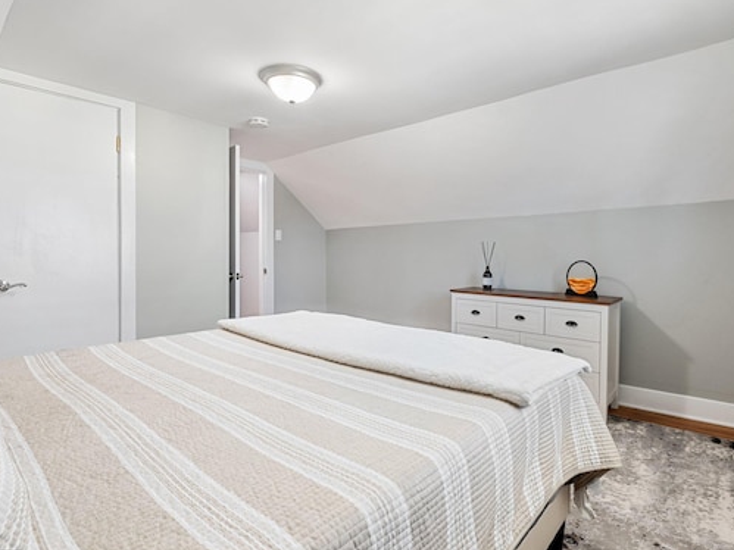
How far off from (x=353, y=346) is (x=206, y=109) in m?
2.41

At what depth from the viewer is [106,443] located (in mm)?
924

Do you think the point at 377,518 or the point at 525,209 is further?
the point at 525,209

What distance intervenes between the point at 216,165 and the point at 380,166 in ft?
4.82

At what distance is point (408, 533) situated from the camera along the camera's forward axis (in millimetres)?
746

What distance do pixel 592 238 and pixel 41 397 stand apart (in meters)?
3.48

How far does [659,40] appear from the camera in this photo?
2008mm

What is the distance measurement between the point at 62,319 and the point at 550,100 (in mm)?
3548

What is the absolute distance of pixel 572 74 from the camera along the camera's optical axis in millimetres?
2408

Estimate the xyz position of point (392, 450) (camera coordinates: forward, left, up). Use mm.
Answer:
(880, -55, -370)

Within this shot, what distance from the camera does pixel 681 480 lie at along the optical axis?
79.6 inches

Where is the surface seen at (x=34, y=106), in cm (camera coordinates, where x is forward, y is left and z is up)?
(271, 207, 105)

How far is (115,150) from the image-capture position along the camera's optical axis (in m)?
3.02

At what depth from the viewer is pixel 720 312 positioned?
274 centimetres

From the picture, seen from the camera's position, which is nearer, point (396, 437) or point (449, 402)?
point (396, 437)

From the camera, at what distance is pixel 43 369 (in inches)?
59.1

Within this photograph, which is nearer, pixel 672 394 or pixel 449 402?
pixel 449 402

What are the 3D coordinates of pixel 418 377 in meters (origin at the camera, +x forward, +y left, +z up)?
(1.36, -0.17, -0.33)

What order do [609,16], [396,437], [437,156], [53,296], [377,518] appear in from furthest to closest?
[437,156] → [53,296] → [609,16] → [396,437] → [377,518]

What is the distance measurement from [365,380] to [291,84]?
1860 millimetres

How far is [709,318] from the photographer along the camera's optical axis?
278 centimetres

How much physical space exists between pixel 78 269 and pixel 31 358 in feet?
4.84

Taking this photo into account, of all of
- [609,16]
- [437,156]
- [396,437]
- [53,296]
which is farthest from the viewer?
[437,156]
